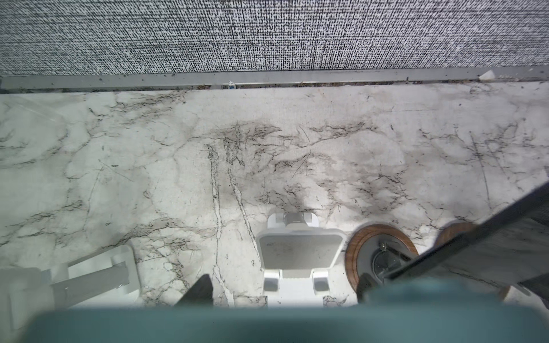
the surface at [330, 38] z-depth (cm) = 28
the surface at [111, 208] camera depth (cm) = 26
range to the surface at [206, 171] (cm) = 27
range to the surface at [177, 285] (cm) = 24
